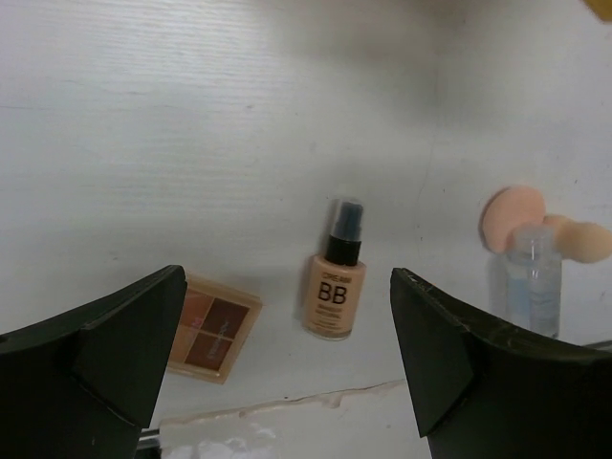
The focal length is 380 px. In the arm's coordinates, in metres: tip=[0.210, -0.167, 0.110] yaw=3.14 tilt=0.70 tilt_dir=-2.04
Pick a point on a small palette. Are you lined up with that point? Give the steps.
Small palette: pixel (212, 328)
Spot straight below the gripper: (234, 217)
Gap right in the image ≈ -0.020 m
Gap up in the image ≈ -0.075 m
Image right, in the arm's axes = (cos(yaw), sin(yaw)) = (cos(3.14), sin(3.14)) = (-1.000, 0.002)
Image up, in the arm's axes = (-sin(yaw), cos(yaw)) = (-0.002, -1.000)
Move = gap right * image right + gap up * image up = -0.020 * (-1.000, 0.002) + (-0.075) * (-0.002, -1.000) = (0.020, 0.075) m
Goal = tip + move = (0.210, -0.167) + (0.020, 0.075) = (0.230, -0.092) m
Length of the move = sqrt(0.020^2 + 0.075^2) = 0.078 m
Lined up (within 0.02 m)? 0.078 >= 0.02, so no
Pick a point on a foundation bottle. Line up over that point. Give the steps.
Foundation bottle: pixel (336, 293)
Spot straight below the gripper: (234, 217)
Gap right in the image ≈ 0.061 m
Gap up in the image ≈ -0.051 m
Image right, in the arm's axes = (cos(yaw), sin(yaw)) = (cos(3.14), sin(3.14)) = (-1.000, 0.002)
Image up, in the arm's axes = (-sin(yaw), cos(yaw)) = (-0.002, -1.000)
Move = gap right * image right + gap up * image up = 0.061 * (-1.000, 0.002) + (-0.051) * (-0.002, -1.000) = (-0.061, 0.051) m
Goal = tip + move = (0.210, -0.167) + (-0.061, 0.051) = (0.149, -0.116) m
Length of the move = sqrt((-0.061)^2 + 0.051^2) = 0.080 m
Lined up before moving (within 0.02 m)? 0.080 >= 0.02, so no
